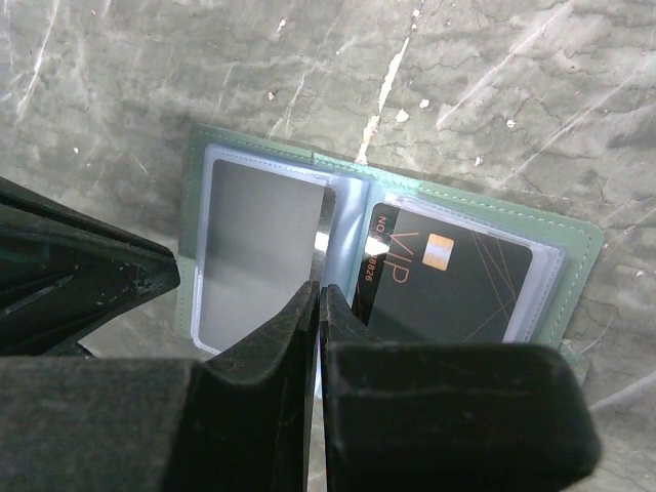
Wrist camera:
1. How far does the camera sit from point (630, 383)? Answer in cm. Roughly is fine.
13 cm
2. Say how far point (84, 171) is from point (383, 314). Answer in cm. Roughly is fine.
18 cm
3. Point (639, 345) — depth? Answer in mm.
128 mm
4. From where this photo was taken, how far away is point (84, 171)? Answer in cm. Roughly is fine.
21 cm
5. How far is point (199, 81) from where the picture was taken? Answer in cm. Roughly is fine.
17 cm
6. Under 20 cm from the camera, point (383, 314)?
yes
